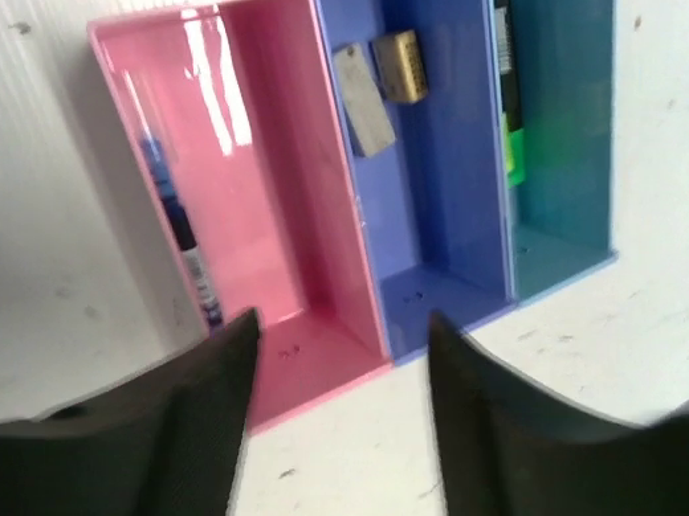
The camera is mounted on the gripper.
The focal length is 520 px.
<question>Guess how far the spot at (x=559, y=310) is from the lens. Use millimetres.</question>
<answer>390 millimetres</answer>
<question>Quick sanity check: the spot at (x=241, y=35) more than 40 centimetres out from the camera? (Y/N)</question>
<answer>N</answer>
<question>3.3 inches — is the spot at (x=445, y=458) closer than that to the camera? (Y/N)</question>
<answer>N</answer>
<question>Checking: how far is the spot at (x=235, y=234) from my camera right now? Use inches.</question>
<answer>10.5 inches</answer>
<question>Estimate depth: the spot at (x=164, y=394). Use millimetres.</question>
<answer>86 millimetres</answer>
